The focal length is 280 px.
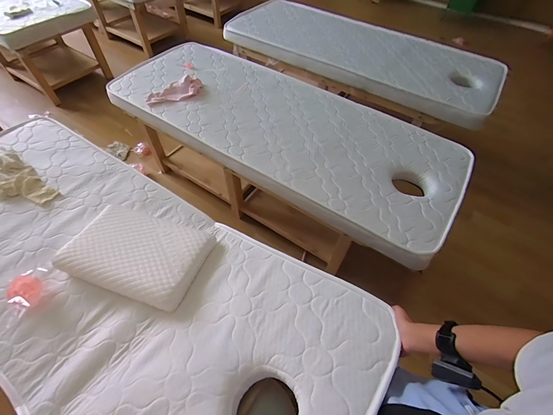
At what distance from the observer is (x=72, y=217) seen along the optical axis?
1039mm

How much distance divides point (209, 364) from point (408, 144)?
1279 mm

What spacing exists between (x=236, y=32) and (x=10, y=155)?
5.505 ft

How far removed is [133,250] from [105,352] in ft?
0.946

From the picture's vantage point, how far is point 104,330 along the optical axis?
31.40 inches

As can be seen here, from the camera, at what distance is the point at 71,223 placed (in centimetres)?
102.1

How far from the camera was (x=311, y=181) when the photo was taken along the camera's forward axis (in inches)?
47.16

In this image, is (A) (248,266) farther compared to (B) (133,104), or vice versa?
(B) (133,104)

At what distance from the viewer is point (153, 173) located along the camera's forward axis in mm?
2071

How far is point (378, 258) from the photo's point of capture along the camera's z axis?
162.8 centimetres

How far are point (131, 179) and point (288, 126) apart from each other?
2.523 feet

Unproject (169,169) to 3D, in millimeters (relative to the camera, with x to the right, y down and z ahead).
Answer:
(-761, -272, 1996)

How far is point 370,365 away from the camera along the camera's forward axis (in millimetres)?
606

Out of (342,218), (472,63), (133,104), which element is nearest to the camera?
(342,218)

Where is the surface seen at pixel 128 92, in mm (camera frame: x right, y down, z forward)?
(-824, -641, 1555)

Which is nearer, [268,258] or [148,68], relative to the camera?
[268,258]

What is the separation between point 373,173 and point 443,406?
942 millimetres

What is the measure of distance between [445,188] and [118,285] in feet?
4.340

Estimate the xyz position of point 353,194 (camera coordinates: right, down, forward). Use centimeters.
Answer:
(32.2, -5.3, 117.6)

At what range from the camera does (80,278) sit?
0.891 m

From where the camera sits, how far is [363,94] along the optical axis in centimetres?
193.3

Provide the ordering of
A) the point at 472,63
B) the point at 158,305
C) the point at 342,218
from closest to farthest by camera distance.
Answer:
the point at 158,305 → the point at 342,218 → the point at 472,63
